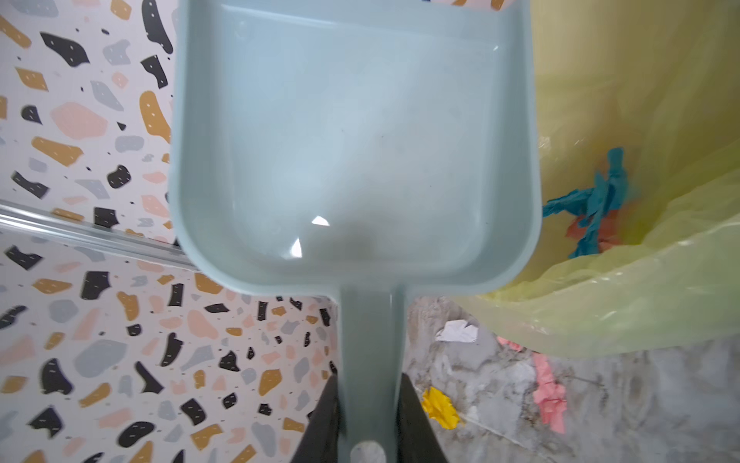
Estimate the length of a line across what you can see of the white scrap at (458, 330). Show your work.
Physical span ≈ 6.4 cm
Edges: (440, 329), (478, 332)
Span in pixels = sqrt((478 - 440)^2 + (332 - 329)^2) = 38 px
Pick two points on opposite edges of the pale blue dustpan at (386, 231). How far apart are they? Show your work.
Physical span ≈ 11.4 cm
Edges: (175, 231), (539, 231)
Span in pixels = 539 - 175 = 364 px
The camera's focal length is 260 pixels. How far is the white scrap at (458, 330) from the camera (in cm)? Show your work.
Depth = focal length * physical span / span in pixels = 260 * 6.4 / 38 = 43.8 cm
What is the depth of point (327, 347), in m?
0.720
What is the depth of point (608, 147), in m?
0.281
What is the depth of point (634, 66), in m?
0.217
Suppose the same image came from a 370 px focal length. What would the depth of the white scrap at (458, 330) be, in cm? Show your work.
Depth = focal length * physical span / span in pixels = 370 * 6.4 / 38 = 62.3 cm
